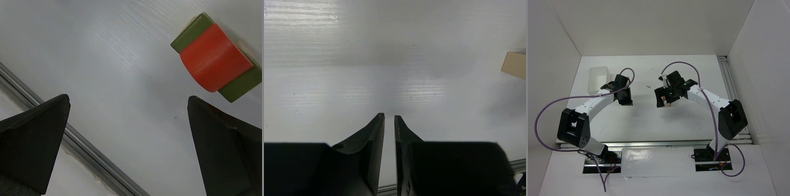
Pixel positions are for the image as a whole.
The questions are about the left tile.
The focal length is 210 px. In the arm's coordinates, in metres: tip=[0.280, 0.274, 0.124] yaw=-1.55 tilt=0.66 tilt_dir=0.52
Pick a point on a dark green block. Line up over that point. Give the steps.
Dark green block: pixel (244, 82)
Spot straight below the gripper: (162, 64)
Offset right in the picture ≈ 0.075 m
Offset up in the picture ≈ 0.016 m, after correcting for the viewing angle (in raw pixels, the point is below the landing spot)
Picture right, in the arm's axes = (cos(yaw), sin(yaw)) = (cos(-1.55), sin(-1.55)) = (0.021, -1.000)
Picture up, in the arm's axes = (-sin(yaw), cos(yaw)) = (1.000, 0.021)
Move = offset right · picture right + offset up · picture up = 0.075 · (0.021, -1.000) + 0.016 · (1.000, 0.021) = (0.018, -0.075) m
Target = tip + move = (0.280, 0.274) + (0.018, -0.075) = (0.298, 0.199) m
Distance to move = √(0.018² + (-0.075)²) = 0.077 m
Lined up before moving (within 0.02 m)? 0.077 ≥ 0.02, so no
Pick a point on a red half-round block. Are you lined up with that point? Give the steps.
Red half-round block: pixel (209, 55)
Spot straight below the gripper: (162, 64)
Offset right in the picture ≈ 0.053 m
Offset up in the picture ≈ 0.036 m
Picture right, in the arm's axes = (cos(yaw), sin(yaw)) = (cos(-1.55), sin(-1.55)) = (0.021, -1.000)
Picture up, in the arm's axes = (-sin(yaw), cos(yaw)) = (1.000, 0.021)
Move = offset right · picture right + offset up · picture up = 0.053 · (0.021, -1.000) + 0.036 · (1.000, 0.021) = (0.037, -0.052) m
Target = tip + move = (0.280, 0.274) + (0.037, -0.052) = (0.317, 0.222) m
Distance to move = √(0.037² + (-0.052)²) = 0.064 m
Lined up (within 0.02 m)? 0.064 ≥ 0.02, so no
